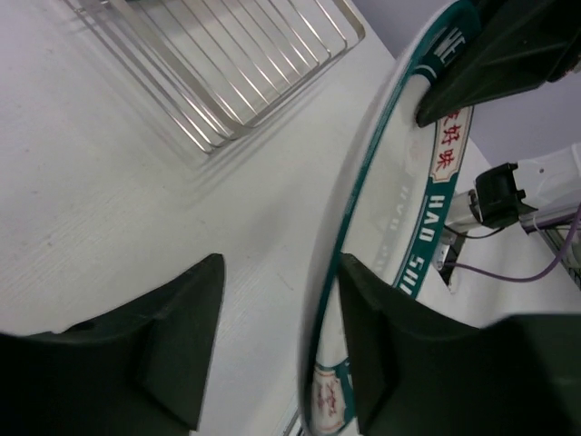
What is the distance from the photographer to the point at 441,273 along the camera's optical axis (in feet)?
2.02

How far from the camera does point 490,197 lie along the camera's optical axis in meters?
0.54

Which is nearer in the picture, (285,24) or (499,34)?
(499,34)

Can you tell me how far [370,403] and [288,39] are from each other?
58.0 cm

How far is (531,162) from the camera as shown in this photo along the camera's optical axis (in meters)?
0.50

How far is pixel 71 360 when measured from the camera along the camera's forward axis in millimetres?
49

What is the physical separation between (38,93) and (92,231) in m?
0.14

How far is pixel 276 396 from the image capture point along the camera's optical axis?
1.262ft

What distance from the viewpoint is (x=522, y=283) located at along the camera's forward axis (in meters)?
0.77

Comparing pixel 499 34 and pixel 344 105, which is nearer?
pixel 499 34

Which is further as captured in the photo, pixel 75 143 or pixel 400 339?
pixel 75 143

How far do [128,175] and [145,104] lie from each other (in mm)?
90

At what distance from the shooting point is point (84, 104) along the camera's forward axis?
0.36 metres

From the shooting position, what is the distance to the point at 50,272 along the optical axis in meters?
0.30

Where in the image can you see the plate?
(392, 195)

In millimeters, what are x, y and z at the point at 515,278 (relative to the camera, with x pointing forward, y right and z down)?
(745, 471, 118)

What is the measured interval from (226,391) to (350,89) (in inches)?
20.16

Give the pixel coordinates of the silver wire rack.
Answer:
(227, 68)

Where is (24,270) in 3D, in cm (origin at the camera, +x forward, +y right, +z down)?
(29.0, -22.3, 3.9)
